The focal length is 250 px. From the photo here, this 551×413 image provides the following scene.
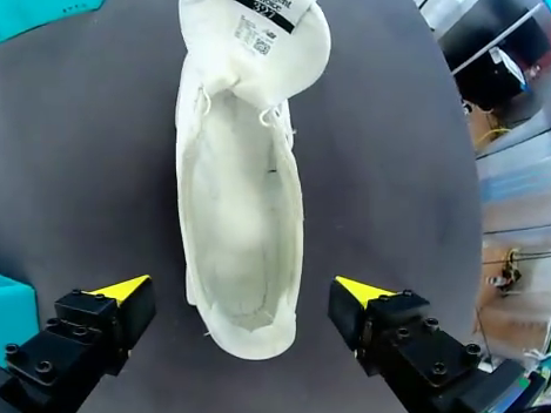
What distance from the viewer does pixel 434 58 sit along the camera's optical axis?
0.343 metres

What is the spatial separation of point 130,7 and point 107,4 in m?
0.055

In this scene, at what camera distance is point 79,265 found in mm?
190

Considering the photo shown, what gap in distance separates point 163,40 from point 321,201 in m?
0.271

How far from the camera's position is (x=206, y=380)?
207 millimetres

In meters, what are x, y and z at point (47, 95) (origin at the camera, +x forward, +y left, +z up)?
(0.192, 0.288, 0.138)

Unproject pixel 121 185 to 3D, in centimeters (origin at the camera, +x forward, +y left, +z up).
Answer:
(21.0, 15.0, 1.8)

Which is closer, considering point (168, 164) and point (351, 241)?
point (168, 164)

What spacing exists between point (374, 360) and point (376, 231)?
211 millimetres

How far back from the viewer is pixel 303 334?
0.770ft

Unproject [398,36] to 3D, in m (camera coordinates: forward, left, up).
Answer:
(0.326, -0.233, 0.290)

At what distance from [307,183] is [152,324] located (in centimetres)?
21.2

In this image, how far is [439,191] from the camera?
0.297 m

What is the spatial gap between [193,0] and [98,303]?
0.441ft

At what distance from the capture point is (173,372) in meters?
0.200

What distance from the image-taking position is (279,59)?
0.114 metres

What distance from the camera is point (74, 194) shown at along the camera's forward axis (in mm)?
196

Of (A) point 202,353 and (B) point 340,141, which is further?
(B) point 340,141

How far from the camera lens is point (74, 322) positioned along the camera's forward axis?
52 mm

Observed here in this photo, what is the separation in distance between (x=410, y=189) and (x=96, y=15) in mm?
514
